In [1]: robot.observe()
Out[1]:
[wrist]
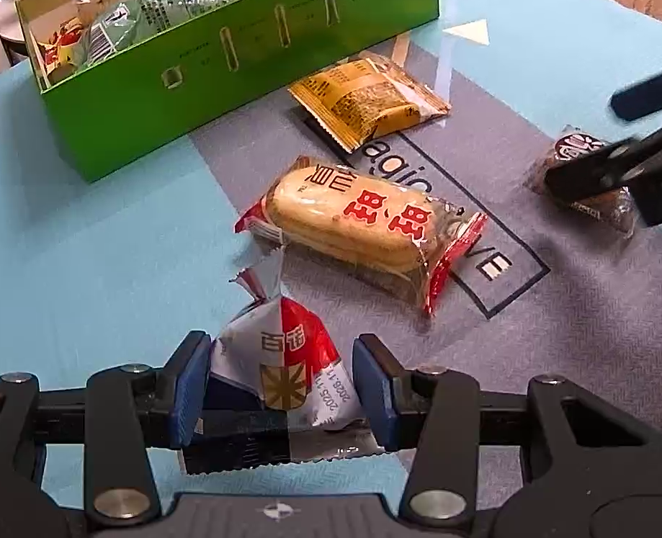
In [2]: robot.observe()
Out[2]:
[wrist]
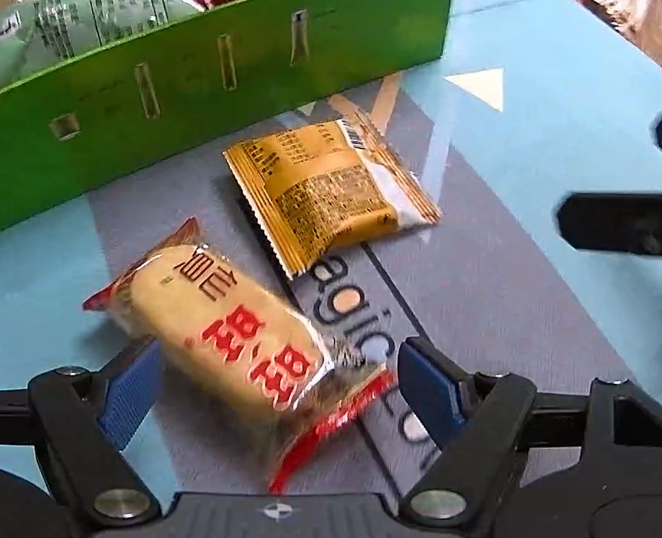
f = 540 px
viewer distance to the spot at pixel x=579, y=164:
25 centimeters
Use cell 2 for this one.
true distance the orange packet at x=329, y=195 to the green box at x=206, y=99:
7 centimeters
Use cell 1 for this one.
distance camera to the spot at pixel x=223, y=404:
13 centimeters
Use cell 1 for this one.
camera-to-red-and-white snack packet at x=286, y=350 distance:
13 centimeters
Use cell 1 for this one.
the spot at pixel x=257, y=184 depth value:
28 centimeters
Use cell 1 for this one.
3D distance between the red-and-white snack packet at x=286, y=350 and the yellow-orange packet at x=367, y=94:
20 centimeters
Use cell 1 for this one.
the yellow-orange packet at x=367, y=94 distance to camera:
29 centimeters
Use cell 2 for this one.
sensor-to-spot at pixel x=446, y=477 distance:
7 centimeters
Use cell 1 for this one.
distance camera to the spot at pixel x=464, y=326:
22 centimeters
